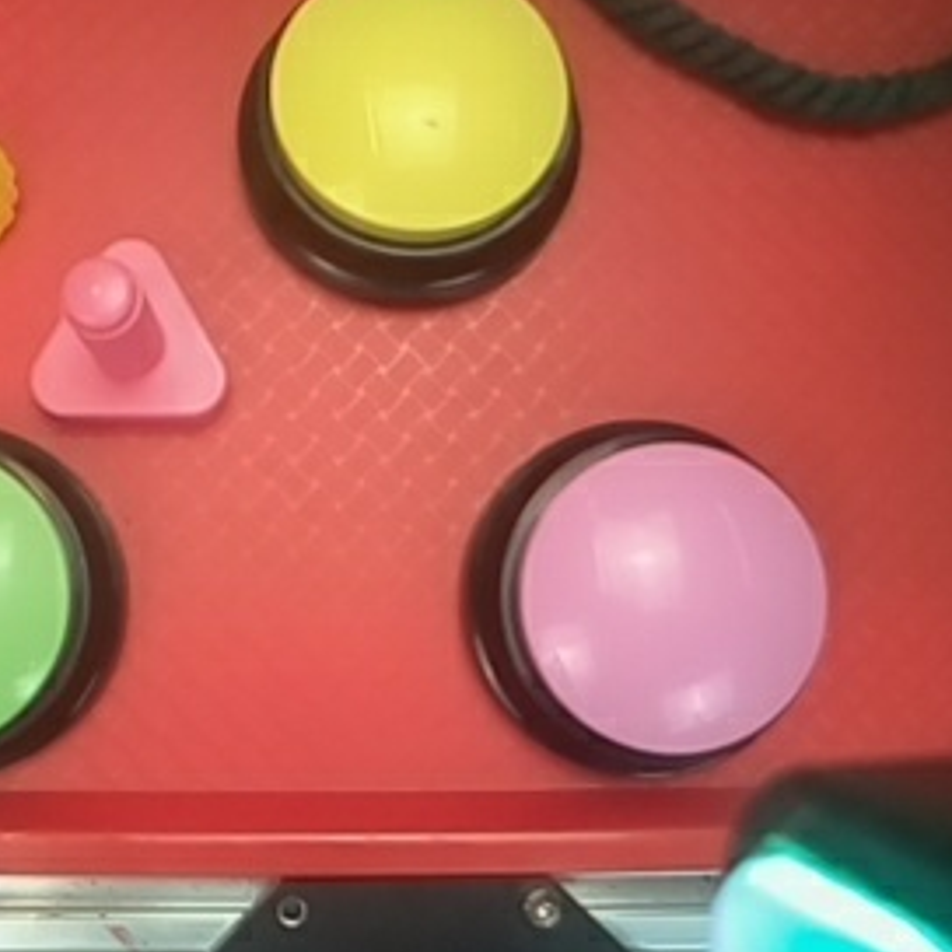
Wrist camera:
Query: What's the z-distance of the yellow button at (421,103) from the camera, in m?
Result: approximately 0.266 m
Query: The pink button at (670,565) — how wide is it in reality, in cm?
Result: approximately 7.0 cm
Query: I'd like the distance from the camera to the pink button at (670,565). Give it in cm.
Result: approximately 26.0 cm
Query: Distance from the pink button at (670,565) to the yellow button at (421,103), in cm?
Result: approximately 12.1 cm
